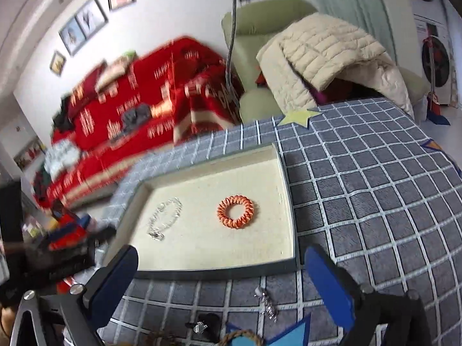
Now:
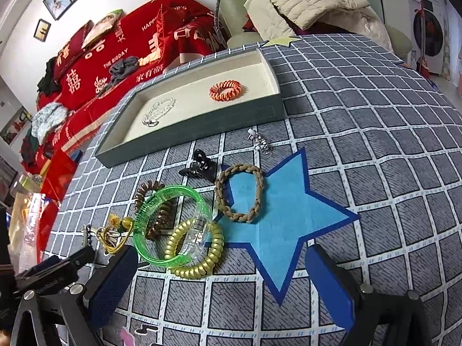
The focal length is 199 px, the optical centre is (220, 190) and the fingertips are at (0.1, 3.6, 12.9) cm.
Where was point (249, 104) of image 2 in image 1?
[258, 266]
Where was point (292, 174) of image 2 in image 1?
[292, 345]
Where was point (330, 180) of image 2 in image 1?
out of view
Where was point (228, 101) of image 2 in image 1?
[237, 229]
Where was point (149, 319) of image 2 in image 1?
out of view
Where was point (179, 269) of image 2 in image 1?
out of view
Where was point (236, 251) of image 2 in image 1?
out of view
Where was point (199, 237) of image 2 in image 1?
out of view
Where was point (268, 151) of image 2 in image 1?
[273, 316]
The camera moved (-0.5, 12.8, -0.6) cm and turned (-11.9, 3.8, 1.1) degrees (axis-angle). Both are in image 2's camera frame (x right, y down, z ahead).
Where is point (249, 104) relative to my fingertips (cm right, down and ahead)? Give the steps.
Same point in image 1: (258, 266)
Lens distortion: too large to triangulate
Depth by eye ≈ 20.0 cm
Right of the camera ≈ 3.1 cm
Down from the camera ≈ -9.3 cm
From the fingertips = (right, down, depth) − fingertips = (3.1, -9.3, 20.0) − (0.1, 3.6, 12.9) = (3.0, -12.9, 7.1) cm
Is that point where the fingertips would close? no
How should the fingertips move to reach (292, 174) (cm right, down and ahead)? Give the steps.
Same point in image 1: (292, 345)
Lens distortion: too large to triangulate
Depth by eye ≈ 17.1 cm
Right of the camera ≈ 6.5 cm
Down from the camera ≈ -1.5 cm
From the fingertips = (right, down, depth) − fingertips = (6.5, -1.5, 17.1) − (0.1, 3.6, 12.9) = (6.4, -5.1, 4.2) cm
Is that point where the fingertips would close? no
